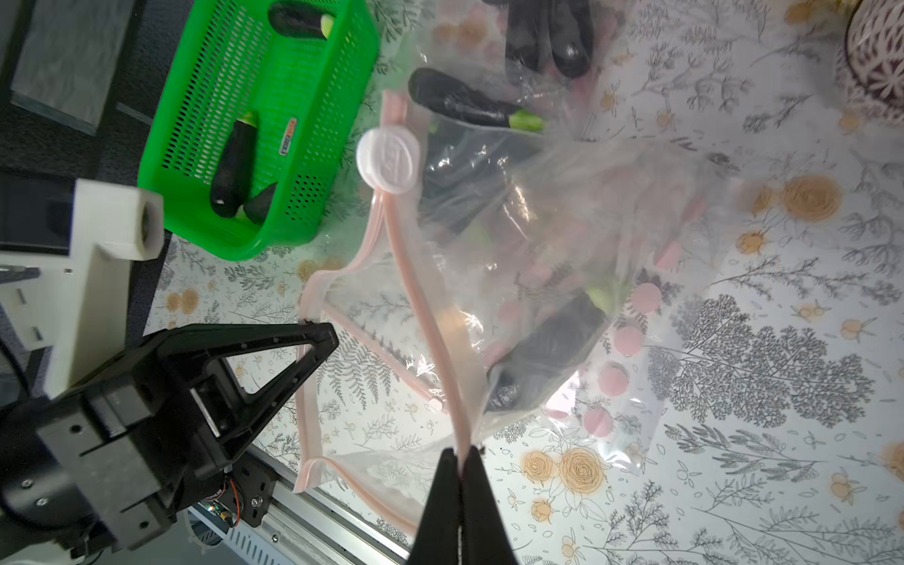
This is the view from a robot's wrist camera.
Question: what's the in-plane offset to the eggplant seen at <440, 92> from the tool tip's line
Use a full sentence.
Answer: To face the eggplant seen at <440, 92> head-on, the hand should translate 2.1 cm left and 10.9 cm up.

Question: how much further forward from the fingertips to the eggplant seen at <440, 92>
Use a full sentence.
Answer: Along the tool axis, the eggplant seen at <440, 92> sits beyond the tool tip by 34.0 cm.

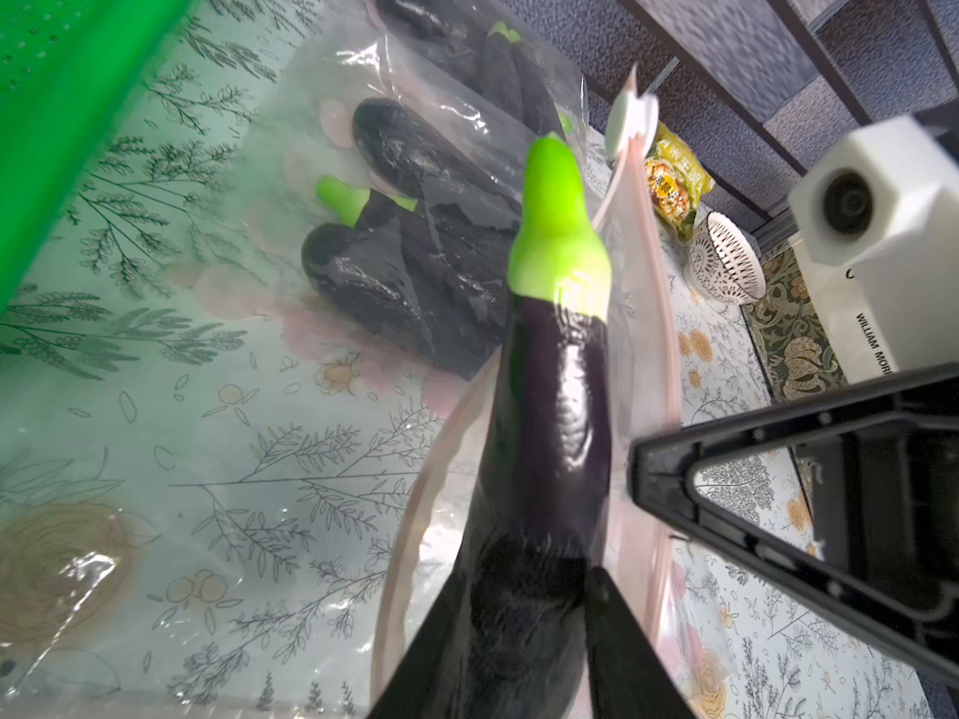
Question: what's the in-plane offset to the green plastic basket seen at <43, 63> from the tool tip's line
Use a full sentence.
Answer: To face the green plastic basket head-on, the hand should translate 13.1 cm left and 10.5 cm up.

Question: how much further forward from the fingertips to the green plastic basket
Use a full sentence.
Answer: Along the tool axis, the green plastic basket sits beyond the tool tip by 7.0 cm.

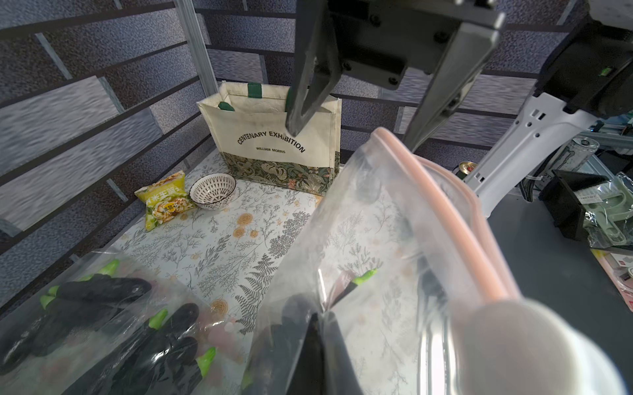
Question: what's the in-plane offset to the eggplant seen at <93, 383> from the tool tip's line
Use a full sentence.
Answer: To face the eggplant seen at <93, 383> head-on, the hand should translate 32.7 cm left and 28.2 cm down.

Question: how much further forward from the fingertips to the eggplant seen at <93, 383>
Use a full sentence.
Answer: Along the tool axis, the eggplant seen at <93, 383> sits beyond the tool tip by 10.9 cm.

